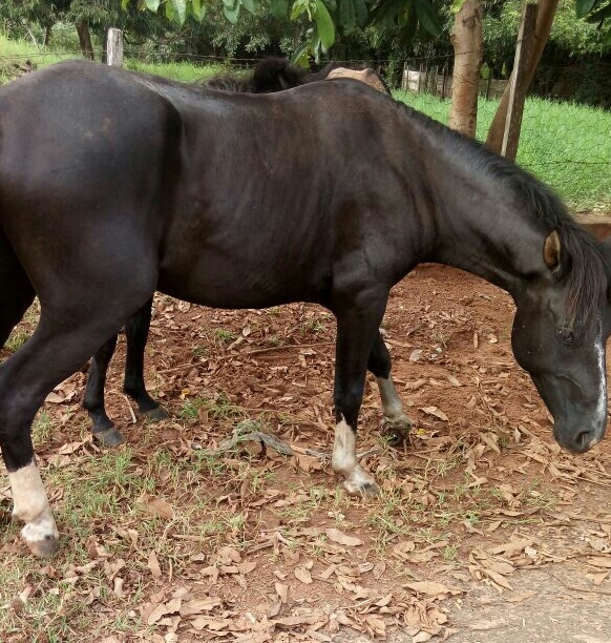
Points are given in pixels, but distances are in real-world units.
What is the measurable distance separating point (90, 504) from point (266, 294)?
1275mm

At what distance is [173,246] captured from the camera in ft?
8.97

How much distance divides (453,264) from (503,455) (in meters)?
1.23

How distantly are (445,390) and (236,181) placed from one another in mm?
2338

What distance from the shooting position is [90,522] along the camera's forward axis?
2.97m

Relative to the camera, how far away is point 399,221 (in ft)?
10.0

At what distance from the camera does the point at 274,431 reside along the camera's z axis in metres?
3.90

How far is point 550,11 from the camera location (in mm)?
5492

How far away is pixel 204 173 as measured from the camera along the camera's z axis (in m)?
2.71

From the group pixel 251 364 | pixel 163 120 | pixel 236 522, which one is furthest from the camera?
pixel 251 364

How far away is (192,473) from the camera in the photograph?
3400 mm

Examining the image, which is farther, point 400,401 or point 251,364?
point 251,364

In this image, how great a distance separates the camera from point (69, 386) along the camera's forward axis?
422 centimetres

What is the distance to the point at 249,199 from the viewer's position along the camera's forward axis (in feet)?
9.25

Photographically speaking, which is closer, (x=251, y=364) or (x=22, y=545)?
(x=22, y=545)

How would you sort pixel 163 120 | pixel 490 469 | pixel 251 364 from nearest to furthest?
pixel 163 120, pixel 490 469, pixel 251 364

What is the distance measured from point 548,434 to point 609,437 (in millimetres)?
373

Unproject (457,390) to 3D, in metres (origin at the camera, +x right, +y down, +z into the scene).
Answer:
(1.03, 0.47, 4.46)

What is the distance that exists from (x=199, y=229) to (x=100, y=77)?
27.3 inches

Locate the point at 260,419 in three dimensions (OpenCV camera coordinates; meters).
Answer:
(-0.27, 0.59, 3.97)

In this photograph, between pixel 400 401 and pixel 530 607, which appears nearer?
pixel 530 607

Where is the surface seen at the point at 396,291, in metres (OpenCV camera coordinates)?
(0.80, -0.27, 5.83)

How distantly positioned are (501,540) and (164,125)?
2.39 m
